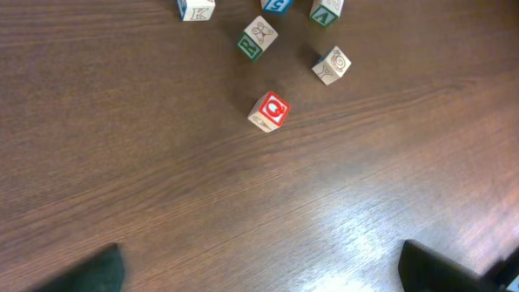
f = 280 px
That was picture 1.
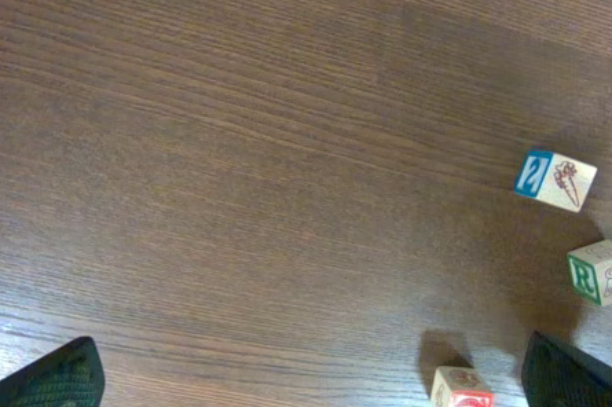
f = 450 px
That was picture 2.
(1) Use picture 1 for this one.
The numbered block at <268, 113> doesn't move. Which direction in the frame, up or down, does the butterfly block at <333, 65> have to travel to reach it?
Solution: down
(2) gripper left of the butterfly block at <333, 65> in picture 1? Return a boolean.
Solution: True
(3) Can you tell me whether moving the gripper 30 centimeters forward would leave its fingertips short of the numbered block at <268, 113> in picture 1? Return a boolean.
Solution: False
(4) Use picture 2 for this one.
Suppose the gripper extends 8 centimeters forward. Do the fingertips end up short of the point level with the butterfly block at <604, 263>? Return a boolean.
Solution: True
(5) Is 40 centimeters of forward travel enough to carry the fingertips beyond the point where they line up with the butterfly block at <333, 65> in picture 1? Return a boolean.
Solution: True
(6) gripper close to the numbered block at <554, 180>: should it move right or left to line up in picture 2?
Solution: right
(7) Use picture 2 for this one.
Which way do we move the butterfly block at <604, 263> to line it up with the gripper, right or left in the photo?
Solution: left
